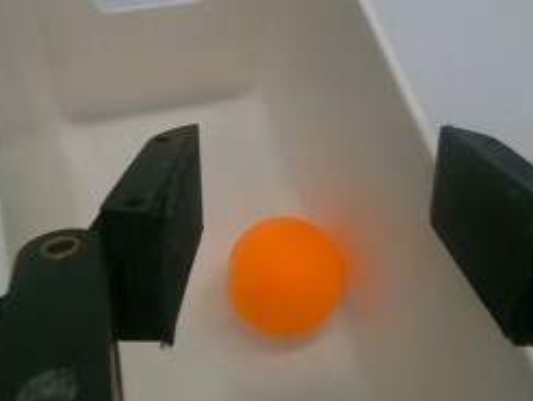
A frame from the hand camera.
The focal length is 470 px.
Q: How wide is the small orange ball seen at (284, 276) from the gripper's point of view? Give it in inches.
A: 1.7 in
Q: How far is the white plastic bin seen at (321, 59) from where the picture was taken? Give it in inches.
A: 6.1 in
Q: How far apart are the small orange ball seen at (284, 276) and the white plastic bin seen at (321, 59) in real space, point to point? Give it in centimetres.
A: 7.6 cm
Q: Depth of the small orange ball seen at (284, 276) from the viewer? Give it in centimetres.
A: 16.7 cm
